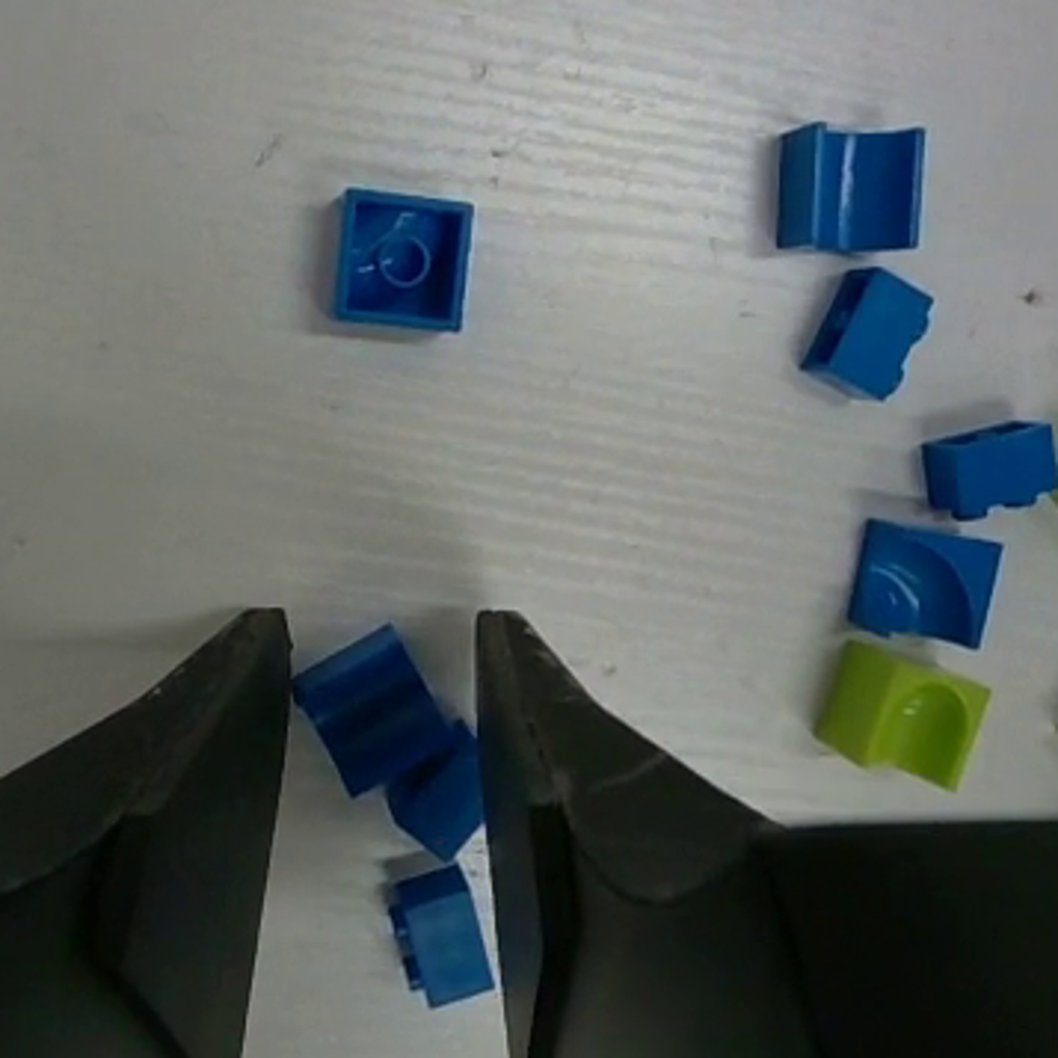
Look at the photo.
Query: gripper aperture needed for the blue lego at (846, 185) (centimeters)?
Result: ~1.8cm.
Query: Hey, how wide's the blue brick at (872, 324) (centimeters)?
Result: ~1.2cm.
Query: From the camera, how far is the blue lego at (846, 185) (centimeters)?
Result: ~15.3cm.
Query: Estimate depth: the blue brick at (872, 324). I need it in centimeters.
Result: ~15.5cm.
